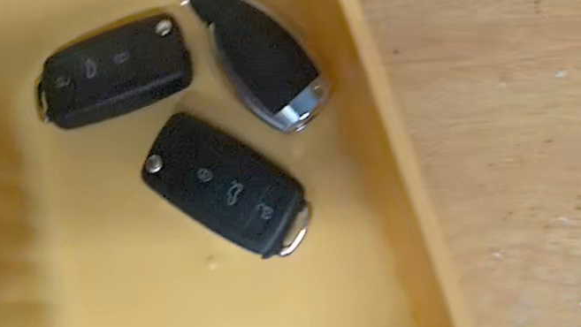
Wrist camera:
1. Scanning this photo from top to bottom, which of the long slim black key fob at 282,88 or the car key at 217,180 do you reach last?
the car key
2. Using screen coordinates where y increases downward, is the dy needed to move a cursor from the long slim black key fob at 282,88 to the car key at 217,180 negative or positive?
positive
